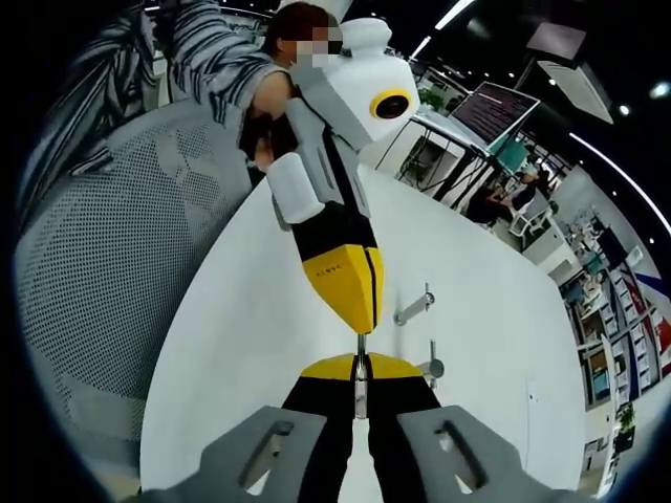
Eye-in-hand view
Which sits closer to the camera, point x=212, y=176 or point x=386, y=233, in this frame? Tell me briefly.
point x=212, y=176

At what distance from the camera does point x=337, y=305 appear? Tell me briefly.
11 cm.

Which is the closer of the two, point x=447, y=265 or point x=336, y=154? Answer in a sentence.
Pretty sure it's point x=336, y=154.

Tell me the distance between point x=337, y=305 and point x=212, y=176. Answer in a sentence.
I get 25 cm.

What's the depth to point x=247, y=186? Tell me briefly.
31 cm.

What depth does the camera see point x=254, y=258 at? Tell me briefly.
Estimated at 24 cm.

